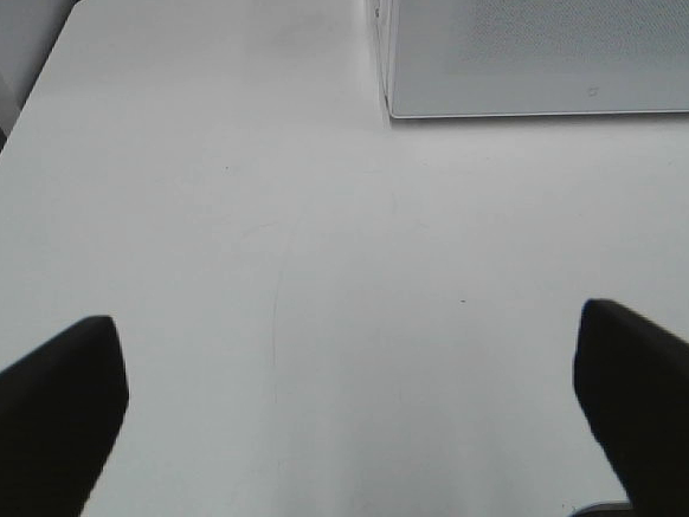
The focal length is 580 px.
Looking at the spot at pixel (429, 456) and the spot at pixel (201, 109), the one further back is the spot at pixel (201, 109).
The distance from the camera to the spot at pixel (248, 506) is 0.341 m.
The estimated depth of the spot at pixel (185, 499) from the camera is 0.344 m.
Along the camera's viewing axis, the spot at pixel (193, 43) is 0.619 m out.
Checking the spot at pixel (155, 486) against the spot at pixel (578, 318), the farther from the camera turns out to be the spot at pixel (578, 318).
